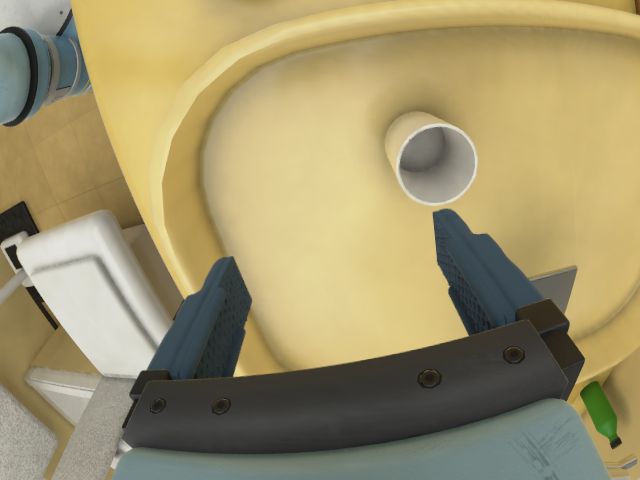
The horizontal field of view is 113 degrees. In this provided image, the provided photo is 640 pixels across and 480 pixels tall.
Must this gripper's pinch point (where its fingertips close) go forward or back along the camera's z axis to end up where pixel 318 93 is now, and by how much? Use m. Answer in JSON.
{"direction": "forward", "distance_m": 0.178}

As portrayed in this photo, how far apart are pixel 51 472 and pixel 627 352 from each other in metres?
3.176

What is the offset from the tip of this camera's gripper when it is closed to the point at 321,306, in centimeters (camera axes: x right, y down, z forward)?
(-0.6, 9.1, 33.1)

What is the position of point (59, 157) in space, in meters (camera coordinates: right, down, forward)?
(-1.342, -0.425, 1.262)

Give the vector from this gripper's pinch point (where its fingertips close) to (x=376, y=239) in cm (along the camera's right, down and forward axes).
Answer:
(6.6, -1.0, 26.8)

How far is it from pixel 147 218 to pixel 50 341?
7.640 feet

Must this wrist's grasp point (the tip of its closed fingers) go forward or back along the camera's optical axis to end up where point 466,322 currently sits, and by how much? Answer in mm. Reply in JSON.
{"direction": "back", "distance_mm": 46}

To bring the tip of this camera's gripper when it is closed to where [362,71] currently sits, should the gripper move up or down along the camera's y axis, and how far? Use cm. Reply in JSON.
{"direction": "up", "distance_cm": 19.0}

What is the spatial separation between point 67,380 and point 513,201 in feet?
7.383

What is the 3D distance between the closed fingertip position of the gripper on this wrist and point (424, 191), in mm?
203

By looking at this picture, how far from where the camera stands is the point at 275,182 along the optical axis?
387 mm

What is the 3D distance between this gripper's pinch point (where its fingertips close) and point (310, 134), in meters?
0.240

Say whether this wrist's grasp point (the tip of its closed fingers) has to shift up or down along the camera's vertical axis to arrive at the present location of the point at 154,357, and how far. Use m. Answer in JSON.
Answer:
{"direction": "down", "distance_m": 0.030}

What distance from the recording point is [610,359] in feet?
1.437

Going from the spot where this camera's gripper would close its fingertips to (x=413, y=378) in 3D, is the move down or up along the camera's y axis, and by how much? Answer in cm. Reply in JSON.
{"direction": "down", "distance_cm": 1.7}

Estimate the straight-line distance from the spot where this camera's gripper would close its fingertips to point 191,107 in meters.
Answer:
0.197

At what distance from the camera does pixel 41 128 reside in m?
1.177

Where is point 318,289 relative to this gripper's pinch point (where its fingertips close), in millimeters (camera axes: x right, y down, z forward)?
(-10, 62, 314)

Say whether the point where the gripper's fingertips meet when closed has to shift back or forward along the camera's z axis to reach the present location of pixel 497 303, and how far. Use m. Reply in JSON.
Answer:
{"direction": "back", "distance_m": 0.073}

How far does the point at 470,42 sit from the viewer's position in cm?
28.8
